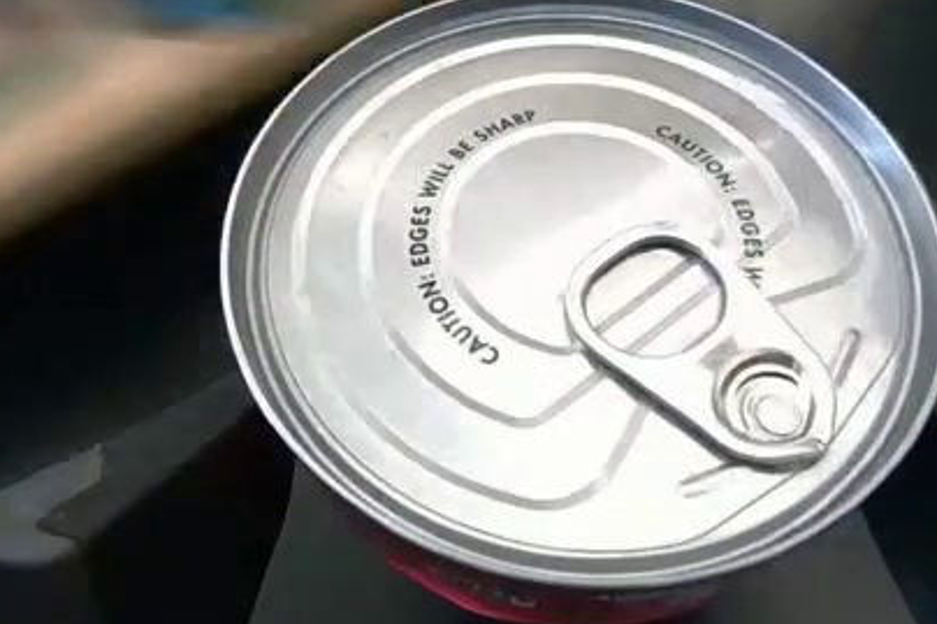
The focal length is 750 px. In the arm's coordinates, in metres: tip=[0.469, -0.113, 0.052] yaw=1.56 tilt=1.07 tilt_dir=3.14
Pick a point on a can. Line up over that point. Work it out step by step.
Can: pixel (592, 284)
Where the gripper would land: (572, 386)
Gap right in the picture ≈ 0.001 m
Gap up in the picture ≈ -0.004 m
Picture right, in the arm's axes = (cos(yaw), sin(yaw)) = (cos(1.56), sin(1.56)) = (0.011, 1.000)
Picture up, in the arm's axes = (-sin(yaw), cos(yaw)) = (-1.000, 0.011)
Move = gap right · picture right + gap up · picture up = 0.001 · (0.011, 1.000) + (-0.004) · (-1.000, 0.011) = (0.004, 0.001) m
New position = tip + move = (0.469, -0.113) + (0.004, 0.001) = (0.473, -0.112) m
Distance to move = √(0.004² + 0.001²) = 0.004 m
Already lined up (within 0.02 m)? 0.004 < 0.02, so yes
